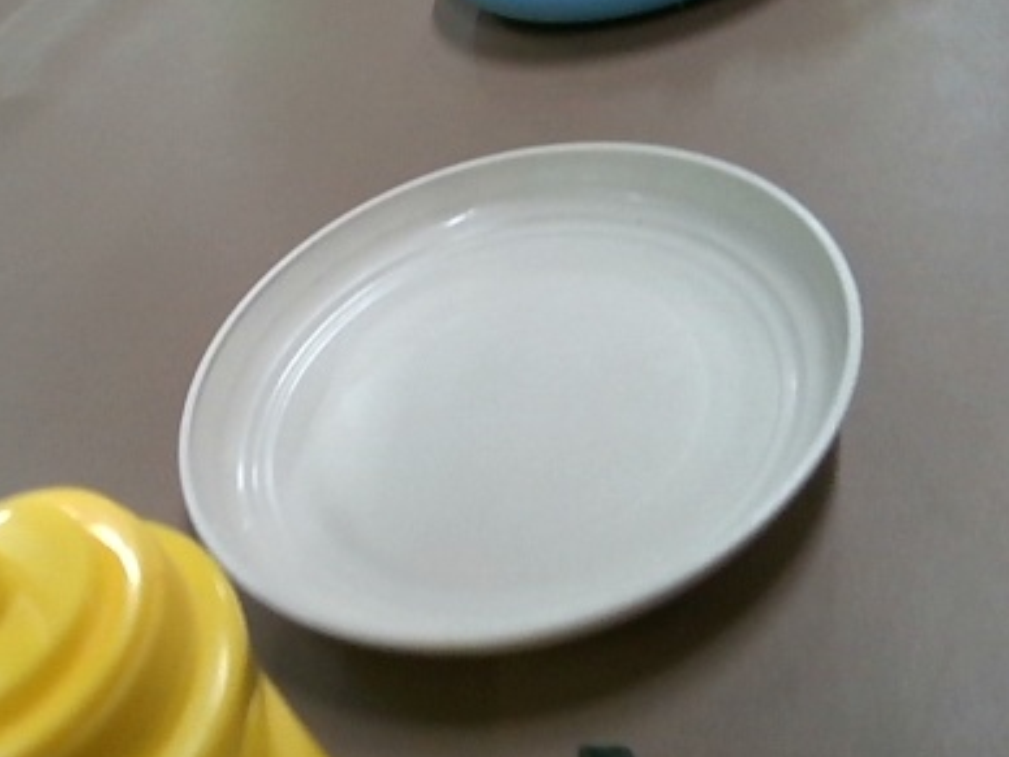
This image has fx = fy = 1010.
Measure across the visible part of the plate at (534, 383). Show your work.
Real size: about 19.2 cm
Edge pixels: (188, 509), (854, 287)
Size in the image = sqrt((854 - 188)^2 + (509 - 287)^2) = 702 px
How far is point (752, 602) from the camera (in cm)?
24.3
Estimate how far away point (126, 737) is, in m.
0.11
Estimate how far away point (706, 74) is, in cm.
40.6
